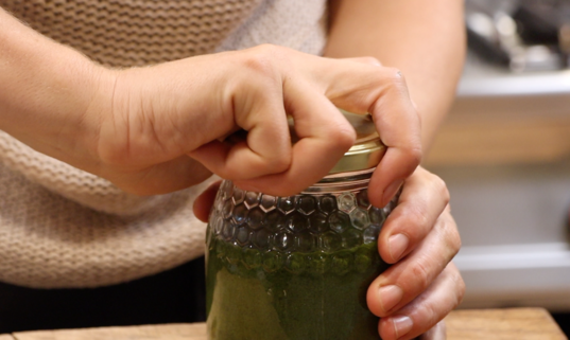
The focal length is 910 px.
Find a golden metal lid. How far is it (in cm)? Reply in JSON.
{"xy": [361, 146], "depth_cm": 40.4}
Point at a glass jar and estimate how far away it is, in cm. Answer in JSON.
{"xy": [297, 255], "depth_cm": 40.5}
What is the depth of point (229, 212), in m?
0.43
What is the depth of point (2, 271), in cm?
55.1
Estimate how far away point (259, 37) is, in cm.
57.4
